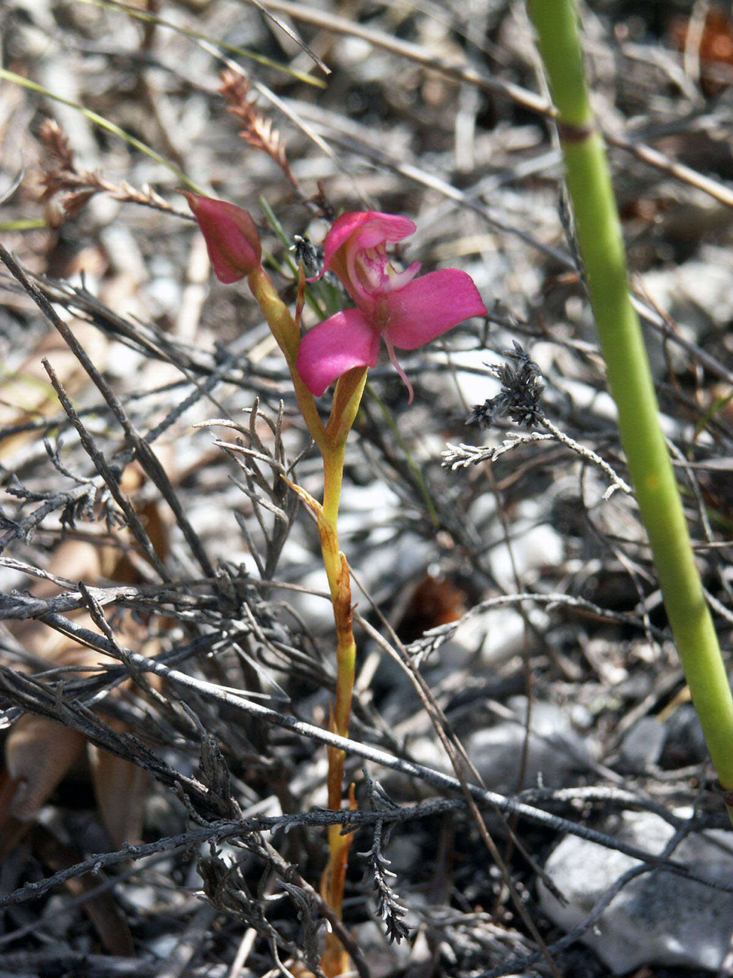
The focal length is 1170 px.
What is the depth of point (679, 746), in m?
0.248
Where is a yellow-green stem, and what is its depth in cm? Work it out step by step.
Pixel: (330, 562)
Edge pixels: (301, 273), (345, 967)
Apparent span = sqrt((345 - 301)^2 + (967 - 273)^2) = 695 px
Physical span: about 10.4 cm
Distance = focal length * physical span / apparent span = 1170 * 10.4 / 695 = 17.5 cm
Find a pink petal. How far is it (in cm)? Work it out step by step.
Pixel: (431, 307)
Edge pixels: (386, 330), (474, 285)
Apparent span = sqrt((474 - 386)^2 + (330 - 285)^2) = 99 px
Physical span: about 1.4 cm
Distance = focal length * physical span / apparent span = 1170 * 1.4 / 99 = 16.5 cm
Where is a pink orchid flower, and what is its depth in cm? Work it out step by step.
Pixel: (379, 301)
Edge pixels: (305, 382), (418, 261)
Apparent span = sqrt((418 - 305)^2 + (382 - 261)^2) = 166 px
Physical span: about 2.3 cm
Distance = focal length * physical span / apparent span = 1170 * 2.3 / 166 = 16.2 cm
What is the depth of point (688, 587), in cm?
15.4
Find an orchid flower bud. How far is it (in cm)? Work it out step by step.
Pixel: (227, 237)
Edge pixels: (198, 194), (249, 274)
Apparent span = sqrt((249 - 198)^2 + (274 - 194)^2) = 95 px
Physical span: about 1.4 cm
Distance = focal length * physical span / apparent span = 1170 * 1.4 / 95 = 17.2 cm
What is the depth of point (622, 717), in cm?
26.1
